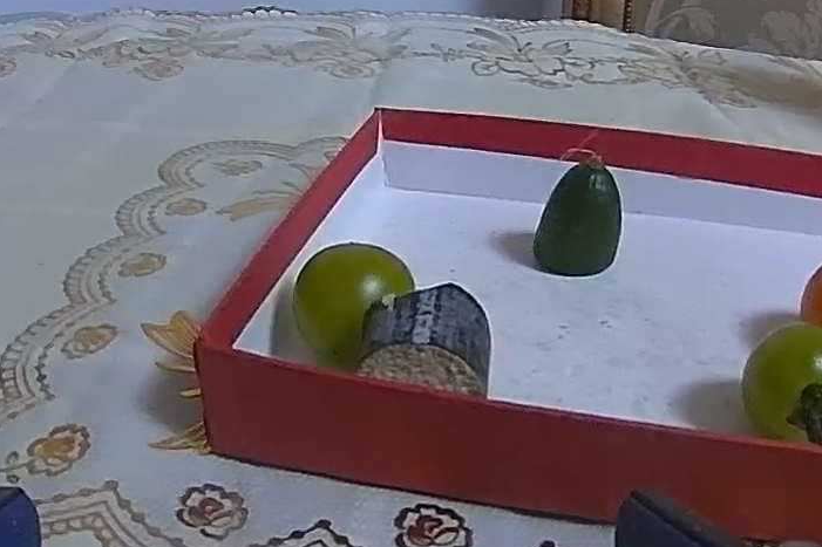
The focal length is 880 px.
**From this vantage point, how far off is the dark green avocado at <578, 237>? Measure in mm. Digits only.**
291

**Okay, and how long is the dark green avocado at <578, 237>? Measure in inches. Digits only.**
1.6

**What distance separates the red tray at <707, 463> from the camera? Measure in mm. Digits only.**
175

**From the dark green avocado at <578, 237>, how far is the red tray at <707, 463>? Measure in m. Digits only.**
0.129

